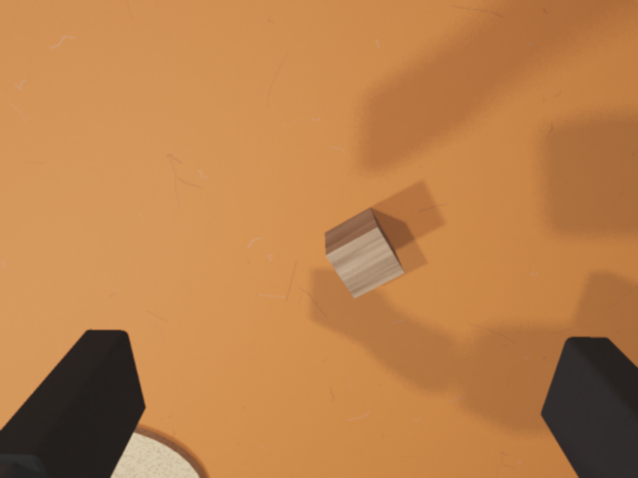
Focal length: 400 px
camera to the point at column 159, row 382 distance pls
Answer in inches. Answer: about 7.8 inches
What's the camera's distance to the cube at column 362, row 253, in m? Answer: about 0.145 meters
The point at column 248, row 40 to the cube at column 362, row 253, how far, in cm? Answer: about 8.4 centimeters
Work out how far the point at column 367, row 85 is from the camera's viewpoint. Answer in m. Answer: about 0.142 meters
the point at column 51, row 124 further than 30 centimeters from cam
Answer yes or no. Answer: no
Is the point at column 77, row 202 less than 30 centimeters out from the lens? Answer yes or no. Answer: yes
